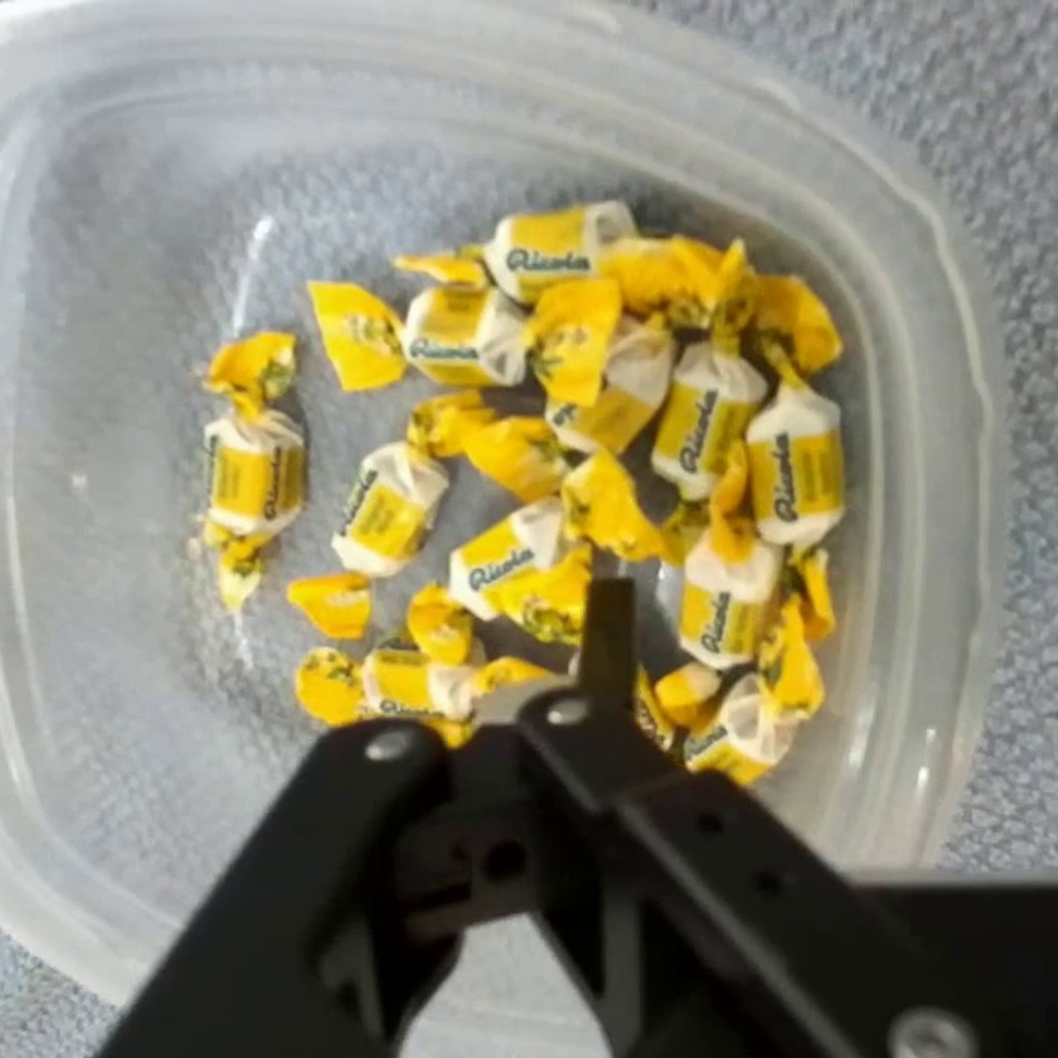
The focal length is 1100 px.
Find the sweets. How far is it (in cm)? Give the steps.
Position in the image: (707, 426)
Edges: (665, 478), (737, 350)
Size in the image = √((737 - 665)² + (478 - 350)²) = 147 px
Physical size ≈ 2.4 cm
Depth = focal length · physical size / size in the image = 1100 · 2.4 / 147 = 18.0 cm
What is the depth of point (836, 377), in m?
0.184
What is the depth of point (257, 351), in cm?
20.3
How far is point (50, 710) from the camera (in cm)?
24.1
